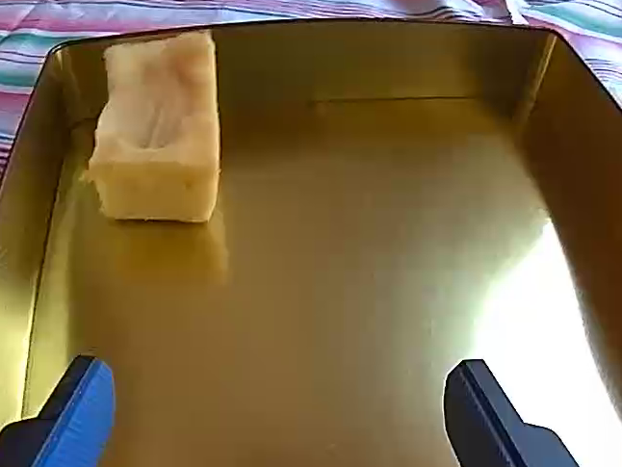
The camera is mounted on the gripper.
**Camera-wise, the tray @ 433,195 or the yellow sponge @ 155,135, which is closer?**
yellow sponge

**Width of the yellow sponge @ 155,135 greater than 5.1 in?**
no

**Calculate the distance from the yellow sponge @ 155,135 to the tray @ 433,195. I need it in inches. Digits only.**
5

